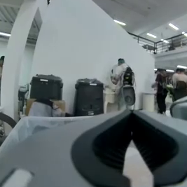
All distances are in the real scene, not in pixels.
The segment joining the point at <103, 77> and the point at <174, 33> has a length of twenty-seven feet.
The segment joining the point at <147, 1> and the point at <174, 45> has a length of ten feet.
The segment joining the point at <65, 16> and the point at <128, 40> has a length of seven feet.
